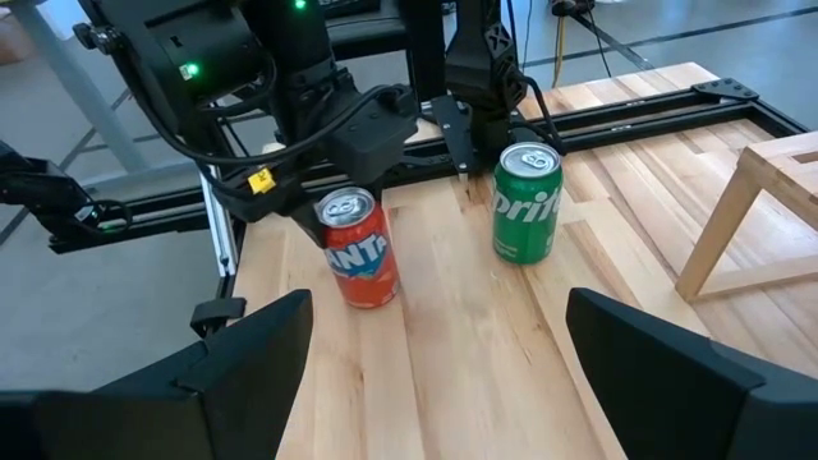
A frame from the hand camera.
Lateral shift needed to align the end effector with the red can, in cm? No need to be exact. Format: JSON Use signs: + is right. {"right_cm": -5}
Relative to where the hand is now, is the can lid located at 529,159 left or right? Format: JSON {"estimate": "right"}
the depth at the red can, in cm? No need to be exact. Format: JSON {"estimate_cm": 38}
